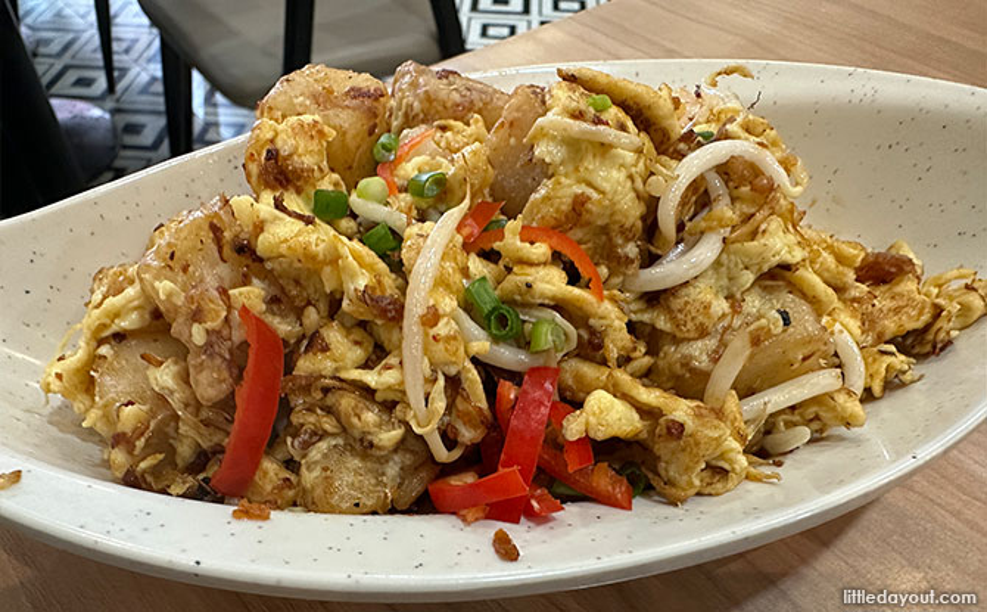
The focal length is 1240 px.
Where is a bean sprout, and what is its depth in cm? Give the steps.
Position in the image: (413, 322)
Opposite edges: (436, 460), (466, 195)
Size in pixels = sqrt((466 - 436)**2 + (460 - 195)**2) = 267 px
True size ~ 6.0 cm
Distance = focal length * true size / size in pixels = 1240 * 6.0 / 267 = 27.9 cm
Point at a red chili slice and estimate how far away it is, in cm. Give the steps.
Position in the image: (252, 407)
Opposite edges: (234, 496), (267, 325)
Size in pixels = sqrt((267 - 234)**2 + (496 - 325)**2) = 174 px
True size ~ 3.9 cm
Distance = focal length * true size / size in pixels = 1240 * 3.9 / 174 = 27.8 cm
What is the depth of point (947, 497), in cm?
31.3
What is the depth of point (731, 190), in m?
0.311
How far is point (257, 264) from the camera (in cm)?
28.8
